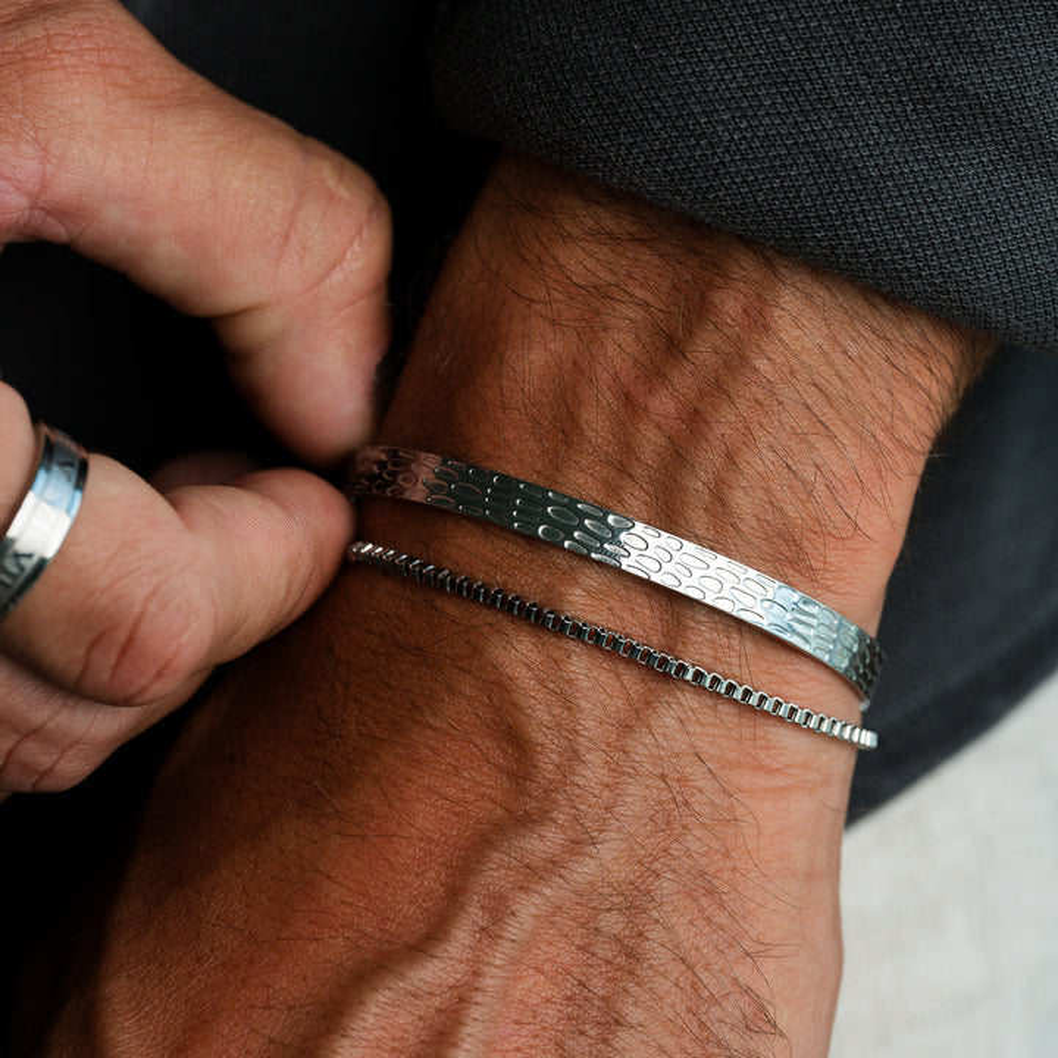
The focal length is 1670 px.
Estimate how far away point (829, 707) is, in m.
0.195
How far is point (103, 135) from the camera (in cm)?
18.7
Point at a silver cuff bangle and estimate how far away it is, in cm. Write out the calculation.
Pixel: (625, 551)
Edges: (360, 450), (880, 653)
Span in the image = √((880 - 360)² + (653 - 450)²) = 558 px
Real span ≈ 6.2 cm
Depth = focal length · real span / span in the image = 1670 · 6.2 / 558 = 18.6 cm
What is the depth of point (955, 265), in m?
0.179
